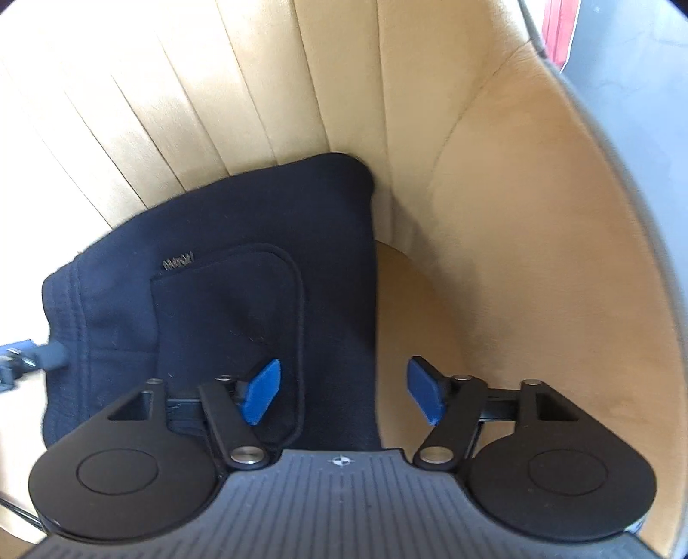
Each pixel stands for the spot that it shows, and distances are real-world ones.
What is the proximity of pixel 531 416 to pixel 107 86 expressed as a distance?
26.0 centimetres

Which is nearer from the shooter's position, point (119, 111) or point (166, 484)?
point (166, 484)

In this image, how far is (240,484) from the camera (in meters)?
0.047

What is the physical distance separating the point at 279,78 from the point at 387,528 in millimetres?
200

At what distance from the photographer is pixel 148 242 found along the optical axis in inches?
7.71

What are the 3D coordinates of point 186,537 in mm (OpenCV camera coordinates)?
(-23, 37, 33)

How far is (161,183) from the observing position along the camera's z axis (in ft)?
0.680

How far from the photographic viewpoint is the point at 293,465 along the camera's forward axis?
5.4 cm

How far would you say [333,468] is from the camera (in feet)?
0.176

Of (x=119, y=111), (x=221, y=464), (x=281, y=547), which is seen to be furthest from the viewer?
(x=119, y=111)

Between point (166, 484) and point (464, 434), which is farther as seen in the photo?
point (464, 434)

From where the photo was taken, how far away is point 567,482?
0.132 feet

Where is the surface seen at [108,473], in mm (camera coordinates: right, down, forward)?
(-44, 35, 41)

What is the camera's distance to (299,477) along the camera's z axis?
5.1 cm

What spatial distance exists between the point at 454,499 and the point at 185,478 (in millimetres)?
48

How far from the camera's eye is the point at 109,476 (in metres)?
0.040

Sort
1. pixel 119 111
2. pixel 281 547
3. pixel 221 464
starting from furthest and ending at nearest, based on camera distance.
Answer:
pixel 119 111
pixel 221 464
pixel 281 547

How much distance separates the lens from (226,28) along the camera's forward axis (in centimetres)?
12.0

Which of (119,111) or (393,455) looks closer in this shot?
(393,455)

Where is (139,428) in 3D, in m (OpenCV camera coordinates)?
(-0.046, 0.032, 0.057)

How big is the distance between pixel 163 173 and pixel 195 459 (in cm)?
21.7

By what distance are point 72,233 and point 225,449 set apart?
0.290 metres
